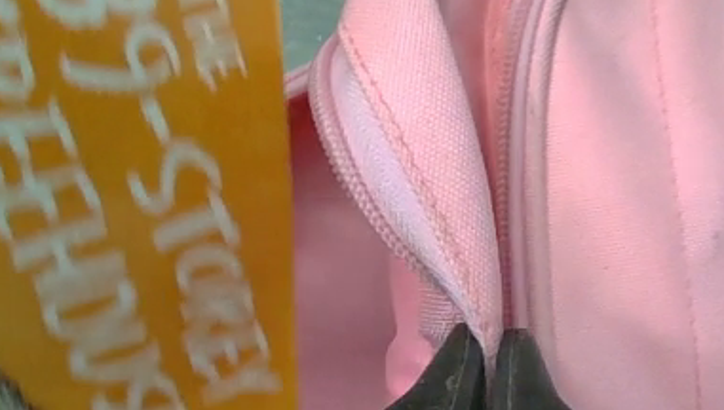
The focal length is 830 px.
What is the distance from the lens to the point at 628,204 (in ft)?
0.51

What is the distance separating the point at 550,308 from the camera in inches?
6.09

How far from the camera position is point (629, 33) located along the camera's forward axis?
16.3cm

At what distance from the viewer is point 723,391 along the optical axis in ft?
0.49

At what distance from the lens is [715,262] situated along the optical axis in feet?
0.50

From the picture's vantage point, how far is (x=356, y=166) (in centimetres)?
14.9

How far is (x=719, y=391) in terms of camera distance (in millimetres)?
149

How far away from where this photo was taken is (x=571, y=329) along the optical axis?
154 millimetres
